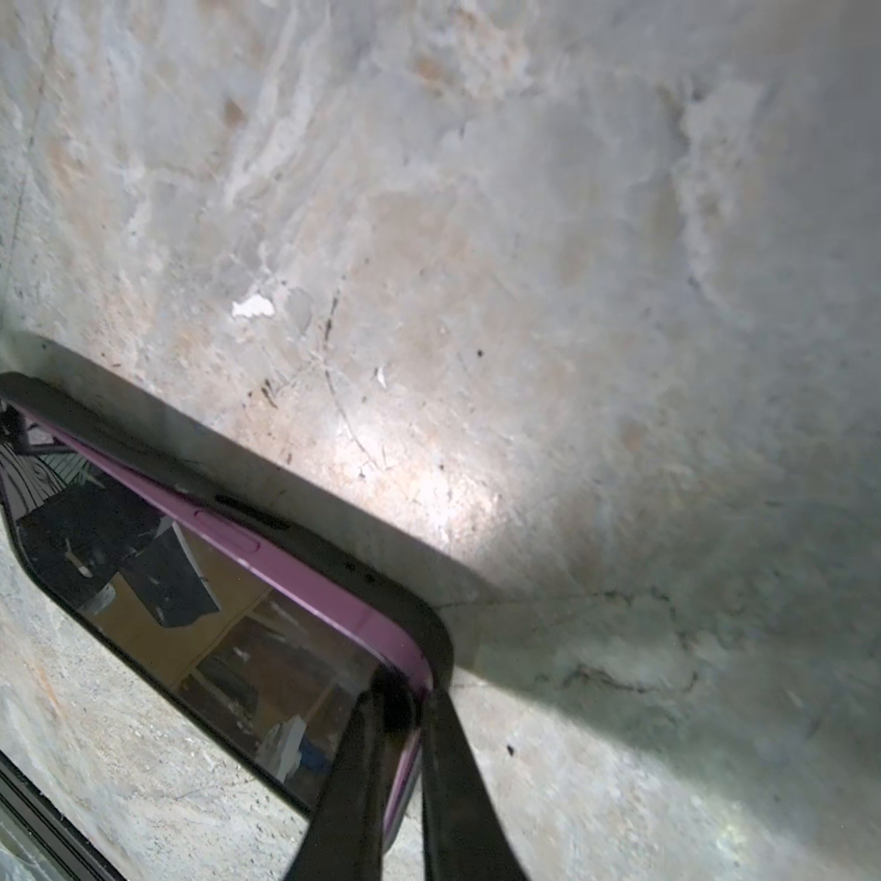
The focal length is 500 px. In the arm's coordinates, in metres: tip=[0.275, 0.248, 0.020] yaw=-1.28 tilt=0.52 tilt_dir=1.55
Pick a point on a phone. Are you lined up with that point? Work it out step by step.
Phone: at (255, 622)
Going straight down, the gripper lands at: (428, 660)
Offset right in the picture ~ -0.041 m
Offset up in the picture ~ 0.000 m
Picture right, in the arm's axes = (cos(yaw), sin(yaw)) = (cos(-1.28), sin(-1.28)) = (0.287, -0.958)
Picture up, in the arm's axes = (-sin(yaw), cos(yaw)) = (0.958, 0.287)
Move = offset right * picture right + offset up * picture up = -0.041 * (0.287, -0.958) + 0.000 * (0.958, 0.287) = (-0.012, 0.039) m
Goal = tip + move = (0.275, 0.248) + (-0.012, 0.039) = (0.263, 0.287) m
Length of the move = sqrt((-0.012)**2 + 0.039**2) = 0.041 m
Lined up (within 0.02 m)? 0.041 >= 0.02, so no
